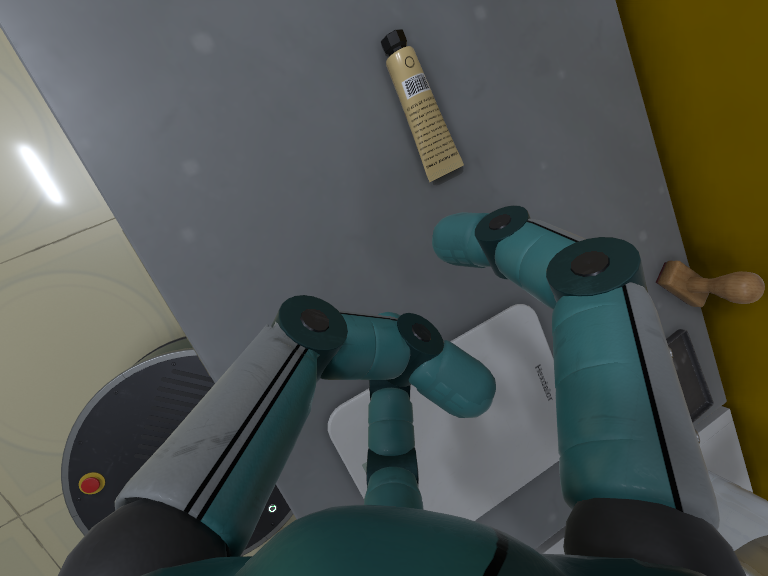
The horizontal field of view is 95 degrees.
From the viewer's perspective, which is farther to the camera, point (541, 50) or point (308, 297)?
point (541, 50)

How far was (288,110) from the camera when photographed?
277 millimetres

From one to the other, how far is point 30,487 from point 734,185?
1543mm

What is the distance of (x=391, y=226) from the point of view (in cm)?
30.7

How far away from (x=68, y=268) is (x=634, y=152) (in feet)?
3.997

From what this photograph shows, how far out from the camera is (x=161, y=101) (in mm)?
254

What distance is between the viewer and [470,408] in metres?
0.104

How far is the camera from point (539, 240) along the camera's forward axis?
9.1cm

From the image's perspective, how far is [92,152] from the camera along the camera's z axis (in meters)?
0.245

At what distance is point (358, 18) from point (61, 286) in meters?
1.052

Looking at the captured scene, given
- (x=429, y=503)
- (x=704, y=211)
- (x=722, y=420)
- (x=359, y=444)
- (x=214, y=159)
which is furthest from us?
(x=722, y=420)

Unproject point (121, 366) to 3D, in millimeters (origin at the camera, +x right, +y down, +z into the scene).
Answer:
(-721, 216, 960)

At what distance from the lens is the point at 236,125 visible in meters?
0.268

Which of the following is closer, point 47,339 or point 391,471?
point 391,471

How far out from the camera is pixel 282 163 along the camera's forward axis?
0.916 ft

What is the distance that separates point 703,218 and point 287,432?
497 mm

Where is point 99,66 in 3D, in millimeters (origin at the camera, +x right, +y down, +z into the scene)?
(-198, -154, 243)

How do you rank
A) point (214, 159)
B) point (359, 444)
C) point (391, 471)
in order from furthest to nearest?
point (359, 444)
point (214, 159)
point (391, 471)

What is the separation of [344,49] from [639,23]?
1.007 ft

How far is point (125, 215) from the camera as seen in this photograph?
0.254 metres

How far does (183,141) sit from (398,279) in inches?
7.81

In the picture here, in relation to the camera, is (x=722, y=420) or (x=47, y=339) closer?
(x=722, y=420)

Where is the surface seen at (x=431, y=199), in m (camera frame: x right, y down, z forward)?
(0.043, -0.080, 0.315)
